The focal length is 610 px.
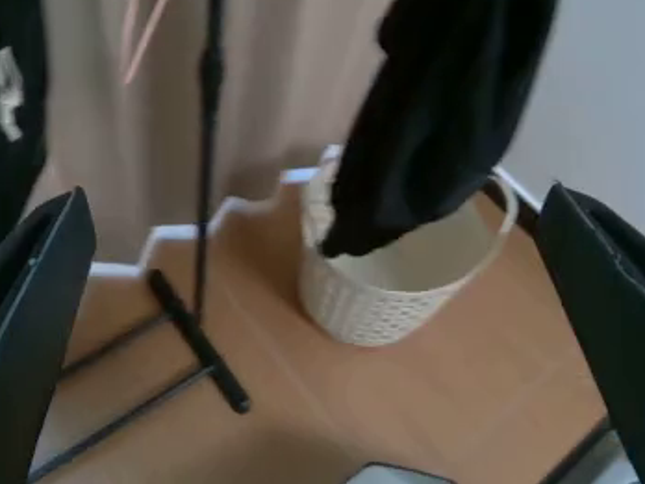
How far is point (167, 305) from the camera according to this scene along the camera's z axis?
1449mm

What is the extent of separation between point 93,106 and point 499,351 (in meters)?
1.14

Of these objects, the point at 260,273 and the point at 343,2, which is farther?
the point at 260,273

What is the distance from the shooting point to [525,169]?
1.72 metres

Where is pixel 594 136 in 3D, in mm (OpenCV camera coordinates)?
(654, -258, 1527)

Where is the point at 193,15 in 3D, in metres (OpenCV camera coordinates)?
(-0.229, -0.397, 1.042)

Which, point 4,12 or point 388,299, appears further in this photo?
point 388,299

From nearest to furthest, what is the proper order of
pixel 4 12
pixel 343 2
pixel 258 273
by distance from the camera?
1. pixel 4 12
2. pixel 343 2
3. pixel 258 273

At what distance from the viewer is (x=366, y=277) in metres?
1.58

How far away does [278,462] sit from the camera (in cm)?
131.6

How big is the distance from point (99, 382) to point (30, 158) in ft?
2.41

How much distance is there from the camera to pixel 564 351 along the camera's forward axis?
161.2 cm

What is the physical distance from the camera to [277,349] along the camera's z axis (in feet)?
4.80

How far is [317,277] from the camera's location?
1367mm

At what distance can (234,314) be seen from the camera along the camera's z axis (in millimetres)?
1497

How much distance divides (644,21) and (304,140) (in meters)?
0.81

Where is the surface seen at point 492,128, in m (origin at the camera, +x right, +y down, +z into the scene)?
(0.170, -0.116, 0.633)

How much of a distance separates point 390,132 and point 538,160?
3.696ft

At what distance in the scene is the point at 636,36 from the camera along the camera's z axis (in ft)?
4.44

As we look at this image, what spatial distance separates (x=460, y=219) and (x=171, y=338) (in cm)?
74.2

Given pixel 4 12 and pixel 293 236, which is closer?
pixel 4 12

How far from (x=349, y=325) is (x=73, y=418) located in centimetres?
64.5

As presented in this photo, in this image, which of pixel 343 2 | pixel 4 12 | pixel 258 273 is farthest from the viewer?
pixel 258 273
